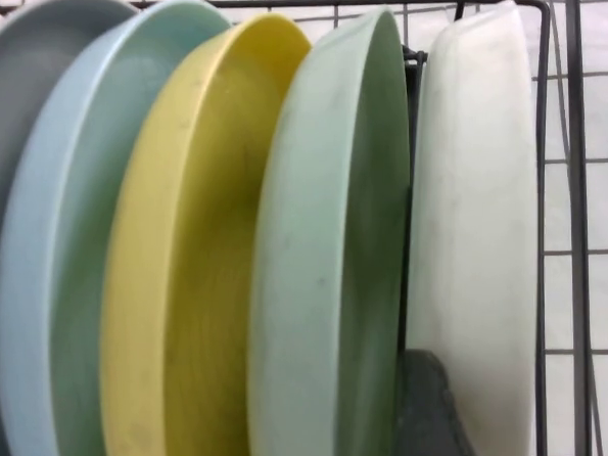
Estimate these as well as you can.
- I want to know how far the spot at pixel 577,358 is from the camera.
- I'd say 300 mm.
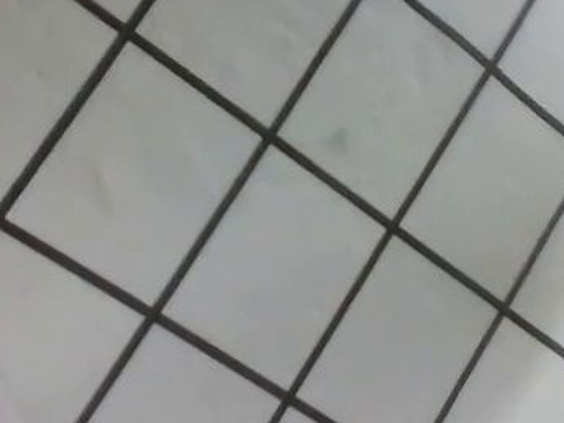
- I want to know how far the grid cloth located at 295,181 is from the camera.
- I'd say 247 mm.
